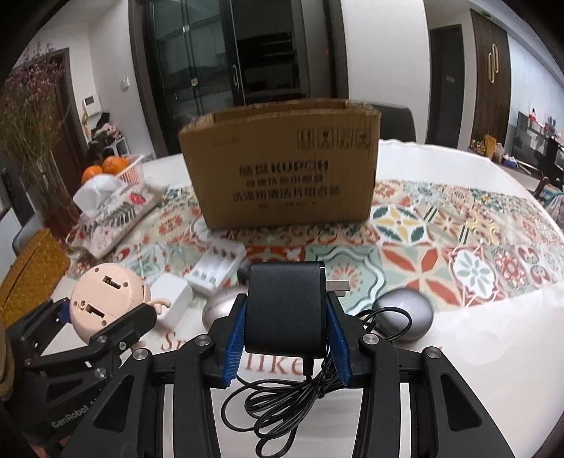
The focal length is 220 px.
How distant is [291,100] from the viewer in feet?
8.927

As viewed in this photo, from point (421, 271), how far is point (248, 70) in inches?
143.69

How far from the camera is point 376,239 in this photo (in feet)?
0.863

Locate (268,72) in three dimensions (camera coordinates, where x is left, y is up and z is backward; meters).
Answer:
(0.258, 2.616, -2.577)

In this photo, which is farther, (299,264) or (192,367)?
(299,264)

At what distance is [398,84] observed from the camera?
993 mm

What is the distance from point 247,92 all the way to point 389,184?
3303 millimetres

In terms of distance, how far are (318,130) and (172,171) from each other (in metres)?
0.519

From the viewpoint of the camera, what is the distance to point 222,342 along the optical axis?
76mm

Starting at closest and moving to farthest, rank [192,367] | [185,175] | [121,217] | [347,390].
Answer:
[192,367] → [347,390] → [121,217] → [185,175]

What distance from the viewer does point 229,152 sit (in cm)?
22.0

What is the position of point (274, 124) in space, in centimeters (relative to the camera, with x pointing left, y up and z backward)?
(1.1, 12.0, -19.7)

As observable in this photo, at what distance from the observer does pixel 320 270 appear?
0.110 m

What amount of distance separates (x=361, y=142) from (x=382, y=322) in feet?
0.594

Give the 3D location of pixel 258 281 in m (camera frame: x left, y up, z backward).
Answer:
(0.014, -0.020, -0.111)

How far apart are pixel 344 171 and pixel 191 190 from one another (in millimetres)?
334

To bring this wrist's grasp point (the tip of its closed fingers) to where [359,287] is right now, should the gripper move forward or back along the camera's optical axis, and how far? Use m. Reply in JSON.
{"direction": "forward", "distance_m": 0.084}

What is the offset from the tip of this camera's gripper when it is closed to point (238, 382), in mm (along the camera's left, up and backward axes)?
(40, -81, -23)

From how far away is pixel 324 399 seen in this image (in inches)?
5.37

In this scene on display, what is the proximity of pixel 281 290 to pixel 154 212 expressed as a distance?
39.0 cm

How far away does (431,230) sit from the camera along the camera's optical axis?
0.866 ft

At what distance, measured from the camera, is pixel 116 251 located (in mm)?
303

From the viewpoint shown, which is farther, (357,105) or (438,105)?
(438,105)

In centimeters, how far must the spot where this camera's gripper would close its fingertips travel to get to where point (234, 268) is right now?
13.1

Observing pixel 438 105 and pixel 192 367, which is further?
pixel 438 105

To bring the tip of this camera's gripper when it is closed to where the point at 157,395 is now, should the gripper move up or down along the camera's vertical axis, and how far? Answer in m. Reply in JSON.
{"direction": "down", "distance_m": 0.021}

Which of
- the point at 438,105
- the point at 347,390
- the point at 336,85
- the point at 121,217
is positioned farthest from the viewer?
the point at 438,105
